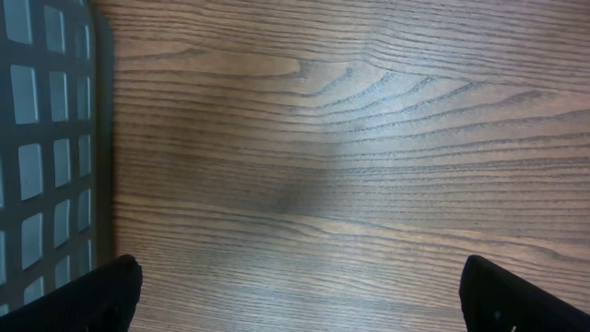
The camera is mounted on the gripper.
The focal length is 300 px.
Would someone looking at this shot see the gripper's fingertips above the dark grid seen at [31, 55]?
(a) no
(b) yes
a
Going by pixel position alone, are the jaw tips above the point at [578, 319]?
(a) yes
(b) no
a
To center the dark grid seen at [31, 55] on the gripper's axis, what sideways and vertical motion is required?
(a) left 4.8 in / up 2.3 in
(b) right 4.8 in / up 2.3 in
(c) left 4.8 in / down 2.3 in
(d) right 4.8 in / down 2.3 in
a
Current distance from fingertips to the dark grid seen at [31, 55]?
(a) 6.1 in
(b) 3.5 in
a
